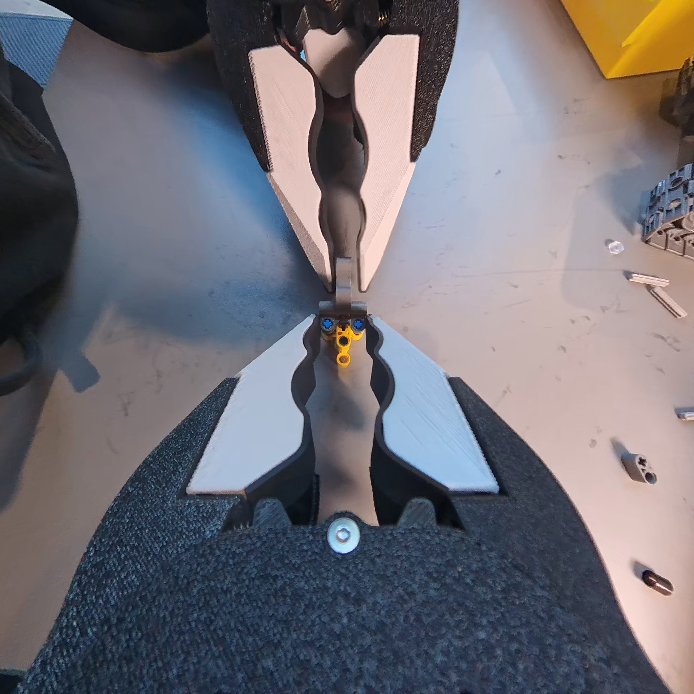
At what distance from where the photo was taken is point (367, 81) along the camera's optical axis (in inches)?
4.55

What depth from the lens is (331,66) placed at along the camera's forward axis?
13.2 cm

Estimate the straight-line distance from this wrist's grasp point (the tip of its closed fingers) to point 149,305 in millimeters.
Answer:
115

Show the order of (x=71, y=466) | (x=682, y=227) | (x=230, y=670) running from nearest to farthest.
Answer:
(x=230, y=670), (x=71, y=466), (x=682, y=227)

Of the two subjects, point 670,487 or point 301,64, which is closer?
point 301,64

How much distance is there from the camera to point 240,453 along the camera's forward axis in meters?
0.070

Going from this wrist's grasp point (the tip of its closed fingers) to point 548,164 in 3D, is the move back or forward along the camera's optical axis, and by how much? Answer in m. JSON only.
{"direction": "forward", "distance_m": 0.055}

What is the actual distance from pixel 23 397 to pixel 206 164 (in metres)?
0.171

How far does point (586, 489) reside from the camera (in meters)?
0.156

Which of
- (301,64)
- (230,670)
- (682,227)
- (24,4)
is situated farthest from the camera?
(24,4)

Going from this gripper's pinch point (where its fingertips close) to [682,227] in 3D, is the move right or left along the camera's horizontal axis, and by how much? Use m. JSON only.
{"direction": "right", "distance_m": 0.219}

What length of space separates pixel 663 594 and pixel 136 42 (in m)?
0.459

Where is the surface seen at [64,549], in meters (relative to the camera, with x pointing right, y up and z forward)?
(-0.133, -0.096, 0.137)

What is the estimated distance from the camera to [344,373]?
16.5cm

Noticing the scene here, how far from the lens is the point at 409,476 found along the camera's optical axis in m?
0.067

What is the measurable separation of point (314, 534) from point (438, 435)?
39 millimetres

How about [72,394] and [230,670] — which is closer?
[230,670]

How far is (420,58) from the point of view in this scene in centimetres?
11.2

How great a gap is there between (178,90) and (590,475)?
35.9 cm

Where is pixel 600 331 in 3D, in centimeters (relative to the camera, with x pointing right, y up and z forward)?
(15.6, 1.0, 17.9)

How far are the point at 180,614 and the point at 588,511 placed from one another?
0.194m

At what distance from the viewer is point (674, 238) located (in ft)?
0.643

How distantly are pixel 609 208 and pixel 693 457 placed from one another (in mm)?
163

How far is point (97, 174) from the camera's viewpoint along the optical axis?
0.612ft

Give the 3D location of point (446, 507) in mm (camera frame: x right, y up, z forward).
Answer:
(21, -35, 63)

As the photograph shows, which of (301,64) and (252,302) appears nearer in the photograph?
(301,64)

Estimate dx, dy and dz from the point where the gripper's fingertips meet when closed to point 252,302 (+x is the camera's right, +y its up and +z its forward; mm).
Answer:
(-56, 12, 19)
